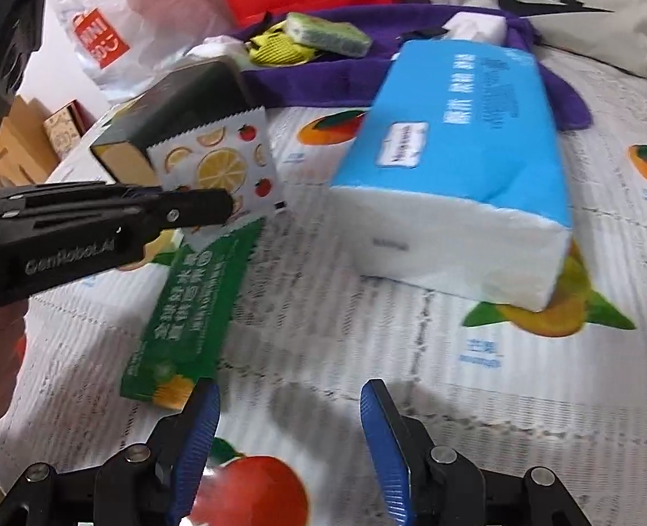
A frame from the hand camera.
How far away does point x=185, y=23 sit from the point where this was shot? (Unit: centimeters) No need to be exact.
about 39cm
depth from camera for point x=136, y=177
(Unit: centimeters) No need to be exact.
about 24cm
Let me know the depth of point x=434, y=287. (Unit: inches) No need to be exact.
about 6in
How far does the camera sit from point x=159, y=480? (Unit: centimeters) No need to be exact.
about 6cm
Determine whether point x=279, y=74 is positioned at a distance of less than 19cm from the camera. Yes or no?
no
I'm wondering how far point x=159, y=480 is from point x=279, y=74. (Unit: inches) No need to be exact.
about 11in
